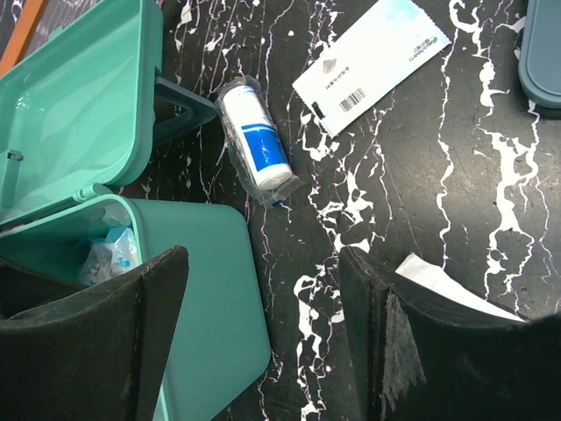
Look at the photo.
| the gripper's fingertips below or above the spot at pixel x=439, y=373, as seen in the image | Above. |
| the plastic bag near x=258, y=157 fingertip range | 0.129 m. |
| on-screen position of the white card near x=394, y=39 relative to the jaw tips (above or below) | Above. |
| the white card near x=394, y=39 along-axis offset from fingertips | 0.167 m. |
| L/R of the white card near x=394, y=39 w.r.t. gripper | Right. |
